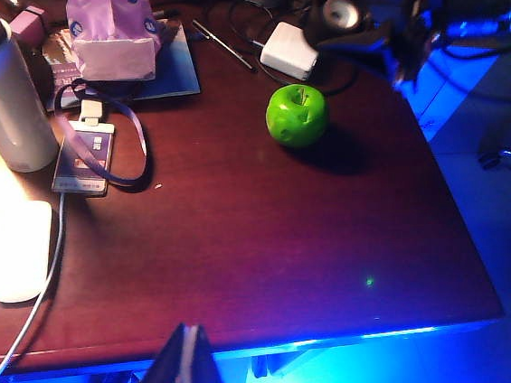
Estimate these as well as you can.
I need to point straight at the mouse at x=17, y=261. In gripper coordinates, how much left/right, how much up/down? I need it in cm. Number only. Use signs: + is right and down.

-21.5, +21.6

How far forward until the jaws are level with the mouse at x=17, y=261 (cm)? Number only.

26.3

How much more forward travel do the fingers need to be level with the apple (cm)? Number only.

40.7

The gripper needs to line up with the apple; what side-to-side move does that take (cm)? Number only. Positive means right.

+8.8

